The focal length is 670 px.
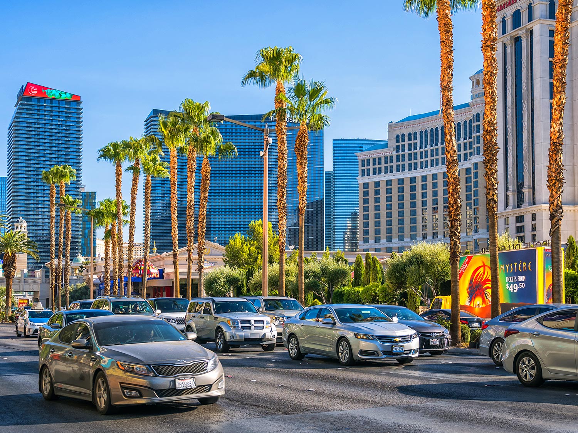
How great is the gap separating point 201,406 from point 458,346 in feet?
46.2

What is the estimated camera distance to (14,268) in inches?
2808

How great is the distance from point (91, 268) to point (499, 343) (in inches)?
1694

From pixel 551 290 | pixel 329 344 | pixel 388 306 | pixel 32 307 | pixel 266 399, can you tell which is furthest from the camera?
pixel 32 307

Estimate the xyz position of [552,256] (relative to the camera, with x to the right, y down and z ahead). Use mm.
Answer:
(8706, 1331, 22000)

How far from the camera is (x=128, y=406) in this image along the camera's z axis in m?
9.99

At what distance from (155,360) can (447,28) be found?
62.5 ft

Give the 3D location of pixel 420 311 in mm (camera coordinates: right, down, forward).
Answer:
(8088, 5862, 40906)

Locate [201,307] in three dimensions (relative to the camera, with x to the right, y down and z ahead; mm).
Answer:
(-3061, 3210, 23344)

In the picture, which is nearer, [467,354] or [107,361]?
[107,361]

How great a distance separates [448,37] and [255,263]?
52.7m

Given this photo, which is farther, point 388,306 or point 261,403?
point 388,306

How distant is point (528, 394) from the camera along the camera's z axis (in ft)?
38.3

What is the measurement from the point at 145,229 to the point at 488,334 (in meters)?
39.5

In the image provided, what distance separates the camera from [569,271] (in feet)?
134

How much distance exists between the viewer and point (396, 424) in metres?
8.92

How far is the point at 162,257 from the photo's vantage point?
254 ft

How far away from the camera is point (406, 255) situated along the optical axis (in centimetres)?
4281

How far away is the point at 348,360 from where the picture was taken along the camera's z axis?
16578 millimetres

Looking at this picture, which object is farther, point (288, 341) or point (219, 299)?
point (219, 299)

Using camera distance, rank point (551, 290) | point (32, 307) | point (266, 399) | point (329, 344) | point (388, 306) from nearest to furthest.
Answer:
point (266, 399)
point (329, 344)
point (388, 306)
point (551, 290)
point (32, 307)

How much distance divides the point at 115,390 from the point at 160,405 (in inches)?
51.4

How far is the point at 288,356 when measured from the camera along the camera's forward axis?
66.1 feet
